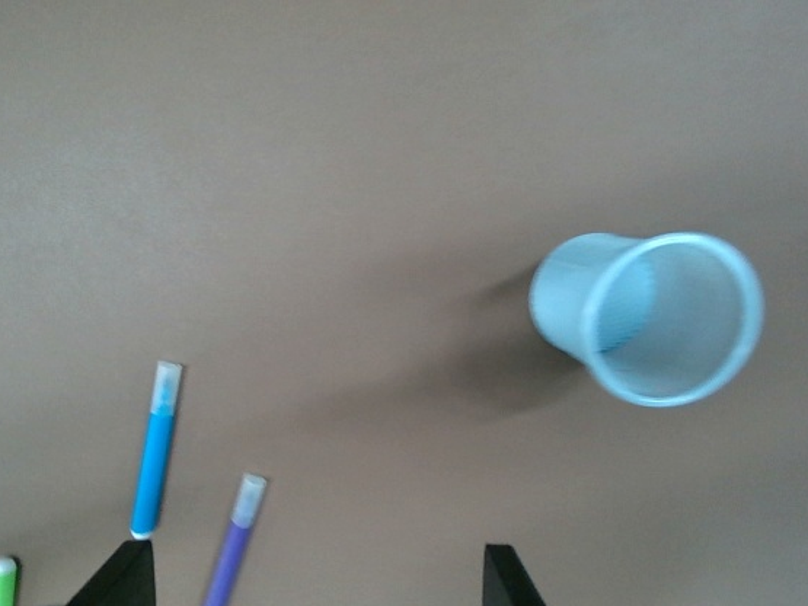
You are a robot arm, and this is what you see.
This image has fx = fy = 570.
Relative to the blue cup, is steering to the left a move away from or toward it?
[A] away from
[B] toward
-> [A] away from
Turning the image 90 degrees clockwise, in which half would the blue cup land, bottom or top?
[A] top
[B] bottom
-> [B] bottom
